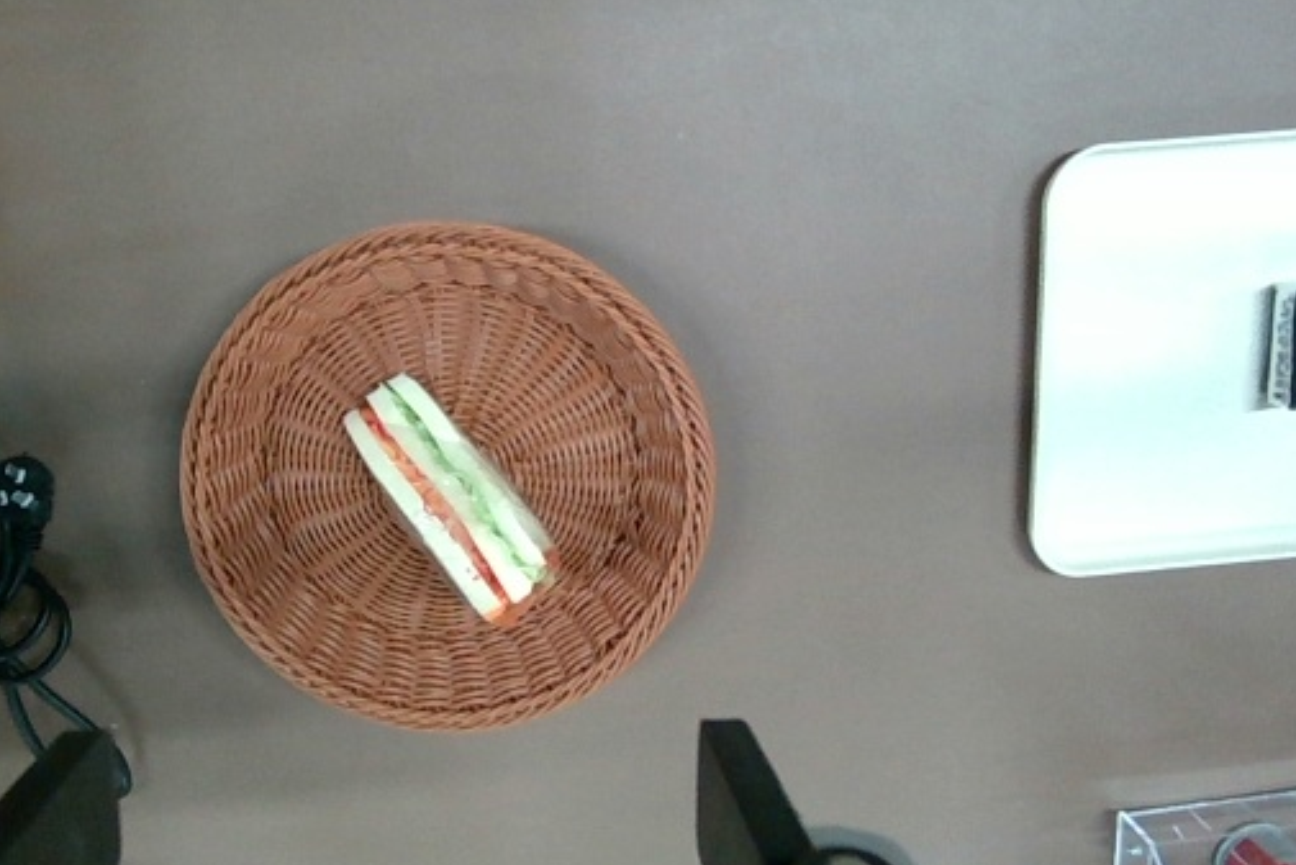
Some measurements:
Compared with the basket at (540,352), is the sandwich the object that calls for a wider grip from the robot hand? no
Holding which one near the lens would still let the robot see more of the scene, the basket at (540,352) or the sandwich? the sandwich
